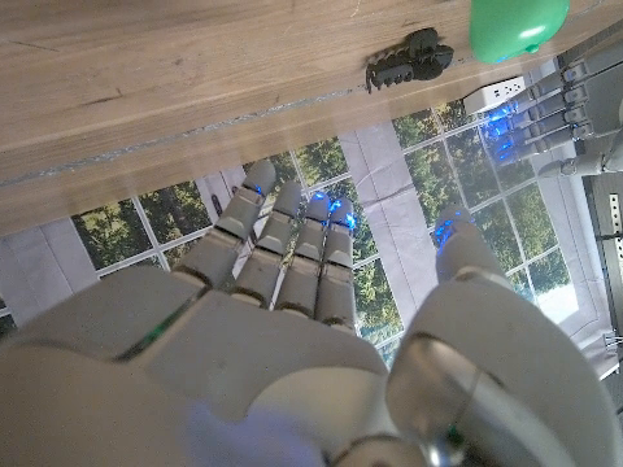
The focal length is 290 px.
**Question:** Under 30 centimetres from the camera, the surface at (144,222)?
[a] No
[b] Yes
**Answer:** [a]

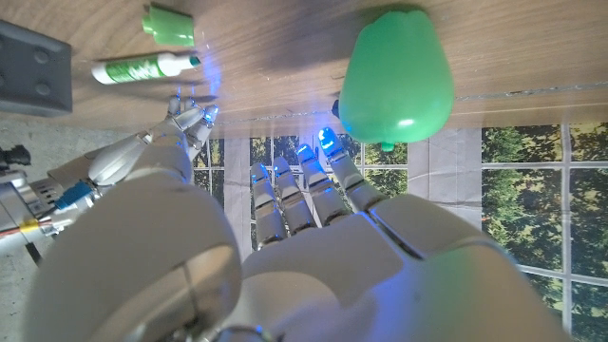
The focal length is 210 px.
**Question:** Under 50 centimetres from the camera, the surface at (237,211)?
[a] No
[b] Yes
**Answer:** [a]

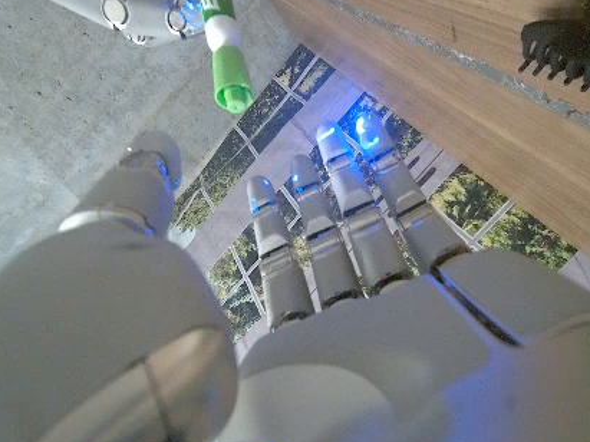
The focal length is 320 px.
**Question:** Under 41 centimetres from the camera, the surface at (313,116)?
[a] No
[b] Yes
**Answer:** [a]

